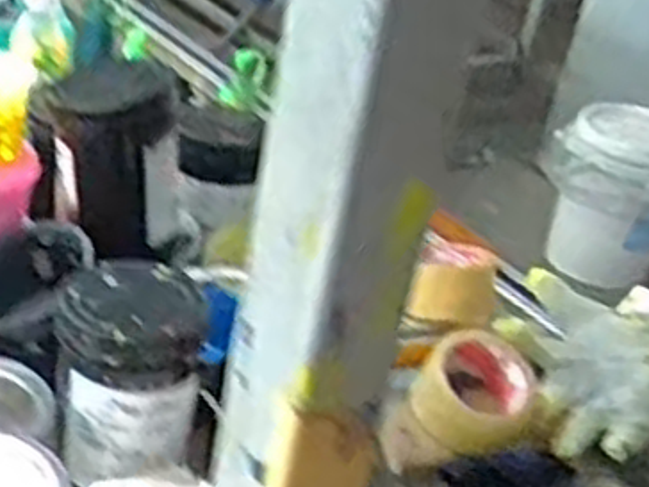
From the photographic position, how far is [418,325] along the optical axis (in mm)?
1056

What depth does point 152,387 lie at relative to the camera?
81.6 centimetres

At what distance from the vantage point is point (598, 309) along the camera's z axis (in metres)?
1.100

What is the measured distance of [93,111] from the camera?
1.006m

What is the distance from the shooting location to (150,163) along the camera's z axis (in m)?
1.018

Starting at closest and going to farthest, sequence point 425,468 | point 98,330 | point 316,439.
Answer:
point 316,439 → point 98,330 → point 425,468

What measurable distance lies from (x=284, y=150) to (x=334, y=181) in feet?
0.061

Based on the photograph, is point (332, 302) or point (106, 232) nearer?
point (332, 302)

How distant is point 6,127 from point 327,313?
2.581ft

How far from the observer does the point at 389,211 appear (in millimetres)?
257

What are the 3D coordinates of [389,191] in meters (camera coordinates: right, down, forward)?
(0.014, -0.011, 0.254)

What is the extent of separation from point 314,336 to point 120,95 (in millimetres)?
799

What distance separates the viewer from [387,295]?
0.267m

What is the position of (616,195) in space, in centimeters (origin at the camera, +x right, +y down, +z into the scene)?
(65.5, -10.7, 269.1)

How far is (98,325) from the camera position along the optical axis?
0.815 m

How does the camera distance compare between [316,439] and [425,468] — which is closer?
[316,439]

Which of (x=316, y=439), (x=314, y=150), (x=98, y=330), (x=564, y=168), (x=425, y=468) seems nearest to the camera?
(x=314, y=150)

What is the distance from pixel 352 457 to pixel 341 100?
9.9cm

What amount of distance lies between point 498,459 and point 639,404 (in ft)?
0.466

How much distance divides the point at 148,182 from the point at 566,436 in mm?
429

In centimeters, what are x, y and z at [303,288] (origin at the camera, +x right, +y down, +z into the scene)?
(-0.5, 1.0, 26.2)

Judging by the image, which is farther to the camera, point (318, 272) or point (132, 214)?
point (132, 214)

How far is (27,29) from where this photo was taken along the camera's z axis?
4.294 ft
